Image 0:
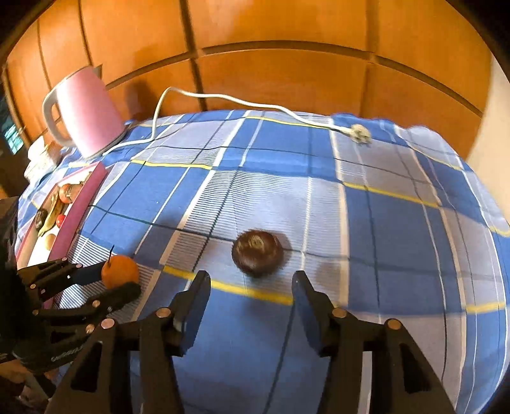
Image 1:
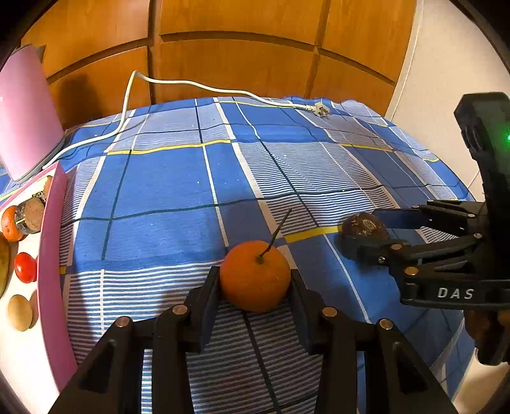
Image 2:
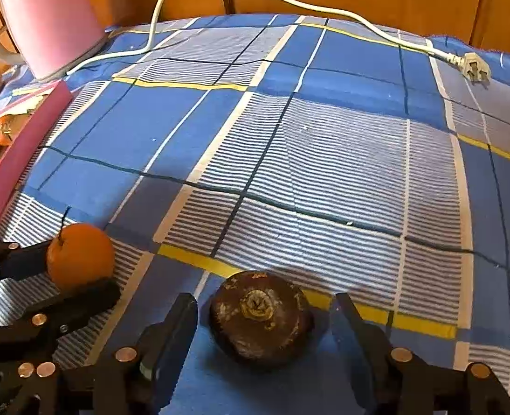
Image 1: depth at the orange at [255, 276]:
0.096 meters
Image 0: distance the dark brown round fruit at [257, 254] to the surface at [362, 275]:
0.099 meters
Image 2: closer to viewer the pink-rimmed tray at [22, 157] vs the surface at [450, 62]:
the pink-rimmed tray at [22, 157]
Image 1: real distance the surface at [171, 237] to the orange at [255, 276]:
0.075 meters
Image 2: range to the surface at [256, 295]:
0.111 meters
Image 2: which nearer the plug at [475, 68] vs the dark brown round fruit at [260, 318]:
the dark brown round fruit
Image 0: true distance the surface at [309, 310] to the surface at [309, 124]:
0.338 meters
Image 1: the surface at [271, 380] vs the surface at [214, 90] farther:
the surface at [214, 90]
